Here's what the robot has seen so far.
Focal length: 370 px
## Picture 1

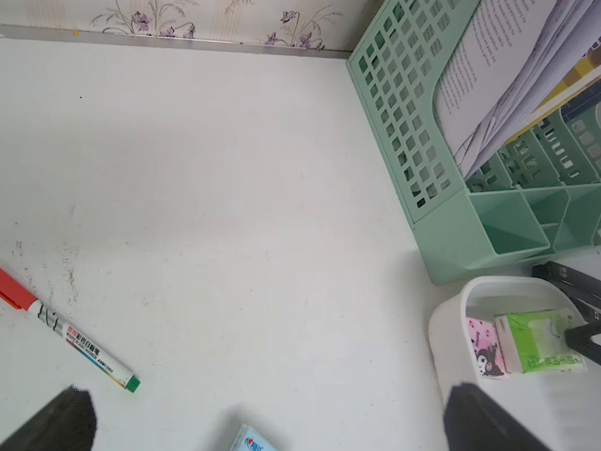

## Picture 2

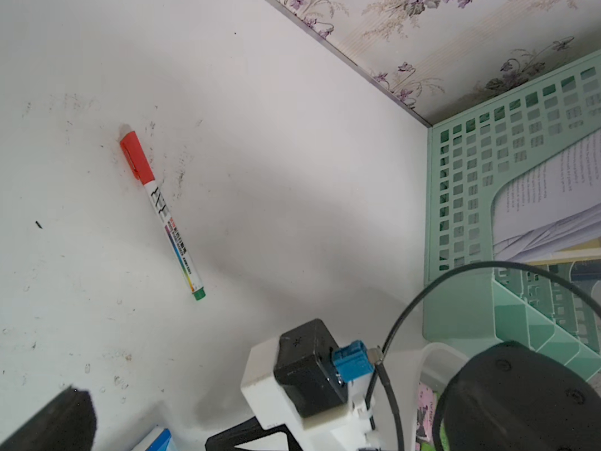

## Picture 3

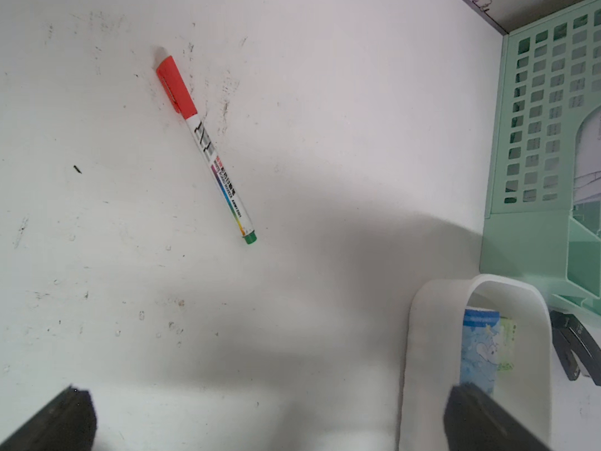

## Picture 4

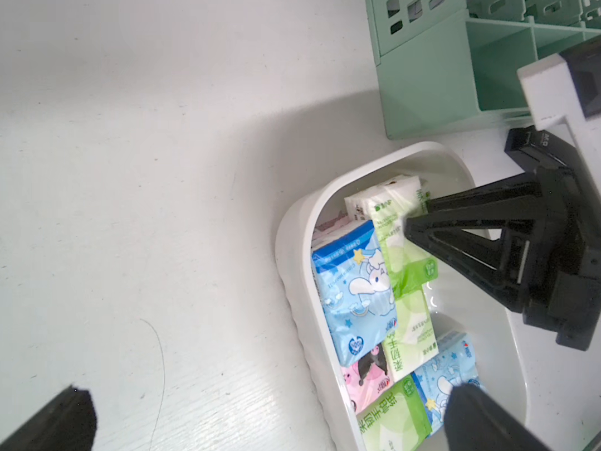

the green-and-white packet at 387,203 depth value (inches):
10
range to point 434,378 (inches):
13
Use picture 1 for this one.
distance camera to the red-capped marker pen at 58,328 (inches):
11
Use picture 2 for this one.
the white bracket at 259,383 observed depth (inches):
8
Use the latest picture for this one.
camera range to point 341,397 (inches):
9
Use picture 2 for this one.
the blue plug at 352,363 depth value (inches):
8
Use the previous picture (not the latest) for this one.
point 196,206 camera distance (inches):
11
